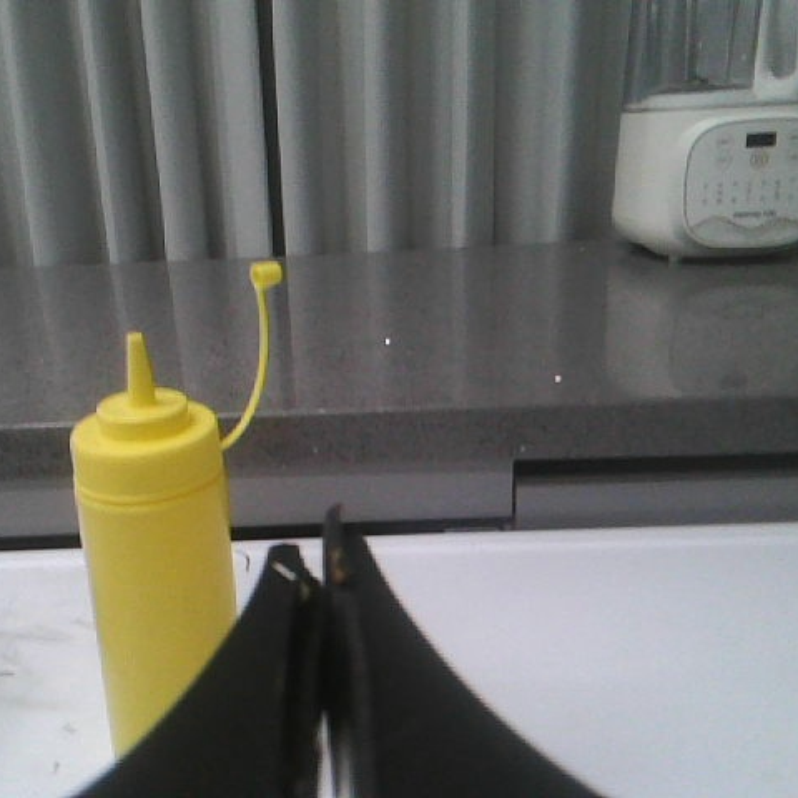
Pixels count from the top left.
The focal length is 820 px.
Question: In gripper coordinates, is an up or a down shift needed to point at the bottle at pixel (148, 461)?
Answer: Down

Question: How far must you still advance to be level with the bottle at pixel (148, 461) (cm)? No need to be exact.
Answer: 19 centimeters

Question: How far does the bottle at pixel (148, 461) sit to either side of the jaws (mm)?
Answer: Left by 65 millimeters

